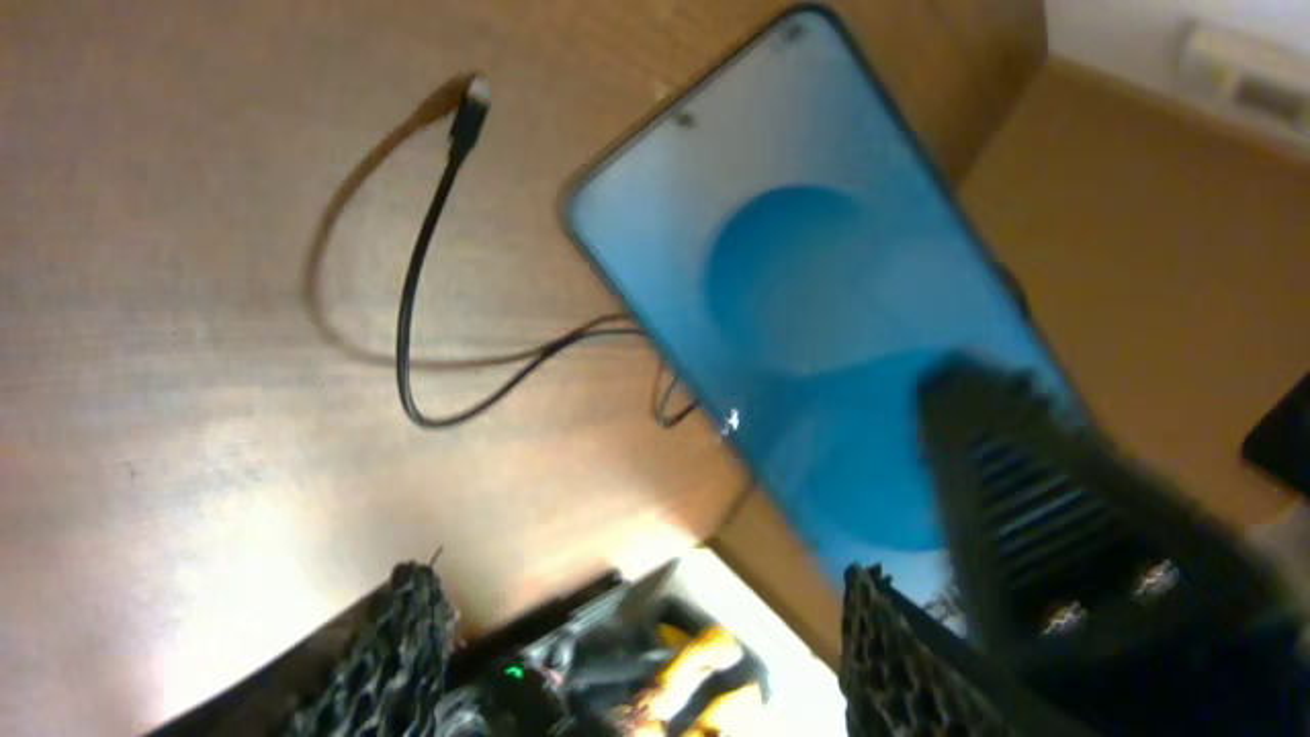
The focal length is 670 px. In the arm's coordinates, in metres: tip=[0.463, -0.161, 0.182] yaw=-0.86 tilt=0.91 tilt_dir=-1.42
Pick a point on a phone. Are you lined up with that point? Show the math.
Phone: at (766, 224)
Spot straight below the gripper: (131, 111)
Error right in the image ≈ 0.079 m
Error up in the image ≈ 0.000 m
Image right, in the arm's axes = (cos(yaw), sin(yaw)) = (cos(-0.86), sin(-0.86)) = (0.652, -0.758)
Image up, in the arm's axes = (-sin(yaw), cos(yaw)) = (0.758, 0.652)
Move = error right × image right + error up × image up = 0.079 × (0.652, -0.758) + 0.000 × (0.758, 0.652) = (0.052, -0.060) m
Target = tip + move = (0.463, -0.161) + (0.052, -0.060) = (0.515, -0.221) m
Distance to move = √(0.052² + (-0.060)²) = 0.079 m
Lined up (within 0.02 m)? 0.079 ≥ 0.02, so no
